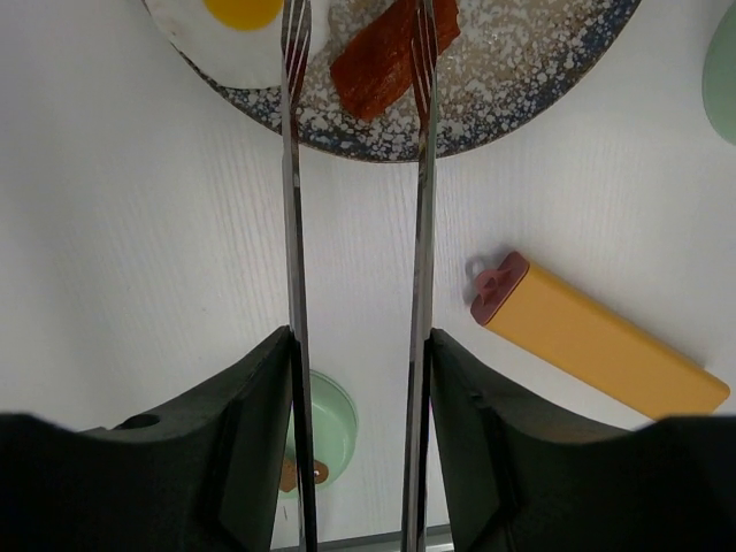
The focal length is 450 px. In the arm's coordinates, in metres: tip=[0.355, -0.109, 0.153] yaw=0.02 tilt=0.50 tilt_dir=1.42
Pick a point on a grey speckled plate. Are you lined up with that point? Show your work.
Grey speckled plate: at (520, 52)
Spot straight below the gripper: (345, 230)
Gap right in the picture ~ 0.093 m
Gap up in the picture ~ 0.101 m
Picture right, in the arm's axes = (cos(yaw), sin(yaw)) = (cos(0.02), sin(0.02)) = (1.000, 0.020)
Picture up, in the arm's axes = (-sin(yaw), cos(yaw)) = (-0.020, 1.000)
Move = gap right * picture right + gap up * picture up = 0.093 * (1.000, 0.020) + 0.101 * (-0.020, 1.000) = (0.091, 0.103) m
New position = tip + move = (0.355, -0.109) + (0.091, 0.103) = (0.446, -0.006) m
Distance to move = sqrt(0.091**2 + 0.103**2) = 0.137 m
Lined up (within 0.02 m)? 0.137 >= 0.02, so no
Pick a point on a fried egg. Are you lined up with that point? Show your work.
Fried egg: at (228, 37)
Spot straight below the gripper: (345, 230)
Gap right in the picture ~ -0.057 m
Gap up in the picture ~ 0.102 m
Picture right, in the arm's axes = (cos(yaw), sin(yaw)) = (cos(0.02), sin(0.02)) = (1.000, 0.020)
Picture up, in the arm's axes = (-sin(yaw), cos(yaw)) = (-0.020, 1.000)
Move = gap right * picture right + gap up * picture up = -0.057 * (1.000, 0.020) + 0.102 * (-0.020, 1.000) = (-0.059, 0.101) m
New position = tip + move = (0.355, -0.109) + (-0.059, 0.101) = (0.296, -0.008) m
Distance to move = sqrt((-0.059)**2 + 0.101**2) = 0.117 m
Lined up (within 0.02 m)? 0.117 >= 0.02, so no
